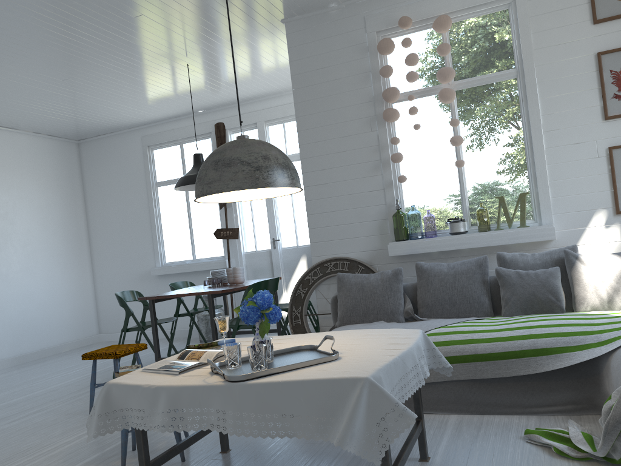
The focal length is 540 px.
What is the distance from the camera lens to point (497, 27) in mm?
4973

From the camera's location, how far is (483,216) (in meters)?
12.6

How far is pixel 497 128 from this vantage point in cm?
500

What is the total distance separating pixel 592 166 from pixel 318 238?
103 inches

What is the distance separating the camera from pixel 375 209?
5391 mm

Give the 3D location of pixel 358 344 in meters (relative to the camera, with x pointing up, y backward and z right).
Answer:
(-0.55, -2.91, 0.26)

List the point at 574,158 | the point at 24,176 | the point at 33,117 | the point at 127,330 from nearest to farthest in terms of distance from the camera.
the point at 574,158 → the point at 127,330 → the point at 33,117 → the point at 24,176

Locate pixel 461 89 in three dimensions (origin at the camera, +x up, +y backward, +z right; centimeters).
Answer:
(146, -511, 144)

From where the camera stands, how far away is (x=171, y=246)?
9207mm

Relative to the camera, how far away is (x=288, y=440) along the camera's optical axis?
360 centimetres

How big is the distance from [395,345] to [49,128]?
26.1 feet

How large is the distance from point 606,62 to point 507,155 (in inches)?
42.8

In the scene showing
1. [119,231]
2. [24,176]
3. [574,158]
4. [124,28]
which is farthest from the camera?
[119,231]

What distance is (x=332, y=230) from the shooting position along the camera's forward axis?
5568 mm

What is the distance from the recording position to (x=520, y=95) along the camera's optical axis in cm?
491

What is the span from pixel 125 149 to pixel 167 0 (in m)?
4.91

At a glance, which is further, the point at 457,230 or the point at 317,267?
the point at 317,267

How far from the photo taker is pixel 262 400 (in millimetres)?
2332

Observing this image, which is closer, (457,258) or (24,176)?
(457,258)

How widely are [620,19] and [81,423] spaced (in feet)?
18.7

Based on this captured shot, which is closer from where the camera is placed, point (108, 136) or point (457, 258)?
point (457, 258)

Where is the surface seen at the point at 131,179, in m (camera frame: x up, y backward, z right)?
(1.10, -9.39, -3.12)

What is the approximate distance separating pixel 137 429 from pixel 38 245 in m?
7.01
